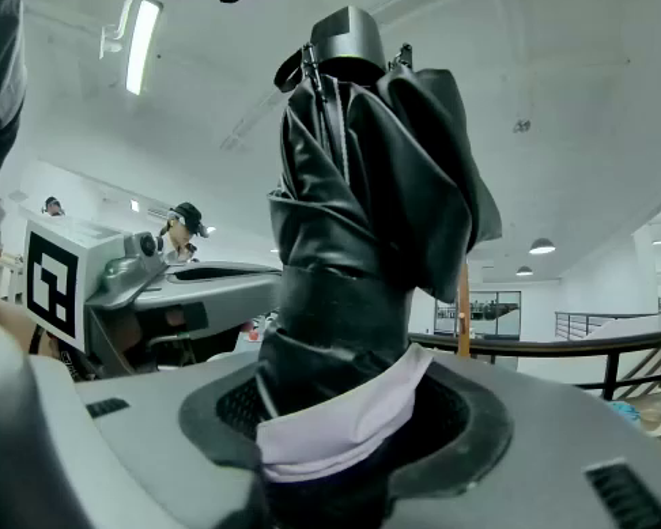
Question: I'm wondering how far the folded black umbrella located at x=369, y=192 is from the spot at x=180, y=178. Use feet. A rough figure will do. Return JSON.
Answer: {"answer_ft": 15}

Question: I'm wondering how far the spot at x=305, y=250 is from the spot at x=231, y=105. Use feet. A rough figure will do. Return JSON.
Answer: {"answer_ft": 10}

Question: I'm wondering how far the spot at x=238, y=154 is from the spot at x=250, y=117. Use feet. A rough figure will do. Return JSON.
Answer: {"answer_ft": 3}

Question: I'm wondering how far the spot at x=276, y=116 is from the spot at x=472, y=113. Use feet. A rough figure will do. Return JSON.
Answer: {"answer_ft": 8}

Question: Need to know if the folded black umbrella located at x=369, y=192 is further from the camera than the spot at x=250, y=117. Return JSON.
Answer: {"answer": false}

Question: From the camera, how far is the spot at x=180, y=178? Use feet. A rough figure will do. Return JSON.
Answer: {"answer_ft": 11}

